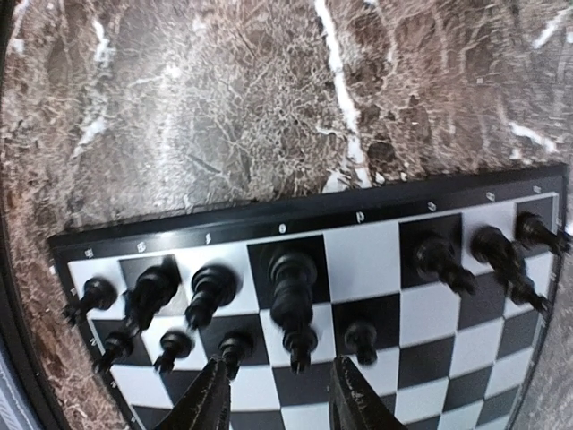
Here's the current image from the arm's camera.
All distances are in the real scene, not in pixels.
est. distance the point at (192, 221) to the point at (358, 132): 3.2 inches.
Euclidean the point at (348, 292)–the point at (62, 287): 5.8 inches.
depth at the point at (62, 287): 5.3 inches.
